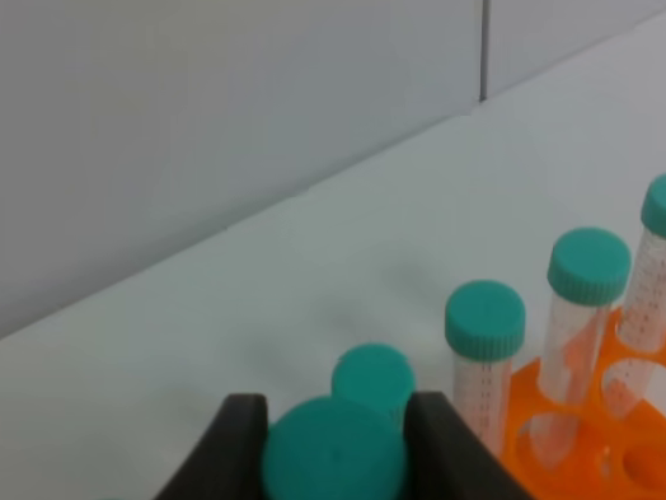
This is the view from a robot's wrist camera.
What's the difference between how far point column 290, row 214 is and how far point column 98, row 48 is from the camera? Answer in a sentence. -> Depth difference is 4.2 inches.
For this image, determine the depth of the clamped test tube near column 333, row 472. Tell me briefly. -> Close to 4.0 inches.
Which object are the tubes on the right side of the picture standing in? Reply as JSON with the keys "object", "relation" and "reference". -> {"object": "capped tubes", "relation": "in", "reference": "orange rack"}
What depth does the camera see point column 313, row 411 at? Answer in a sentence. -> That's 4.3 inches.
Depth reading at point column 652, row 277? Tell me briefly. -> Roughly 10.0 inches from the viewpoint.
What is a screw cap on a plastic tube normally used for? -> It seals the tube so that its contents don't spill or get contaminated.
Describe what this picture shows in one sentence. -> A dark two-fingered gripper is around a teal-capped tube, with more teal-capped tubes and an orange rack nearby on a pale surface.
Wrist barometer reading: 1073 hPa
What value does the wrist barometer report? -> 1073 hPa
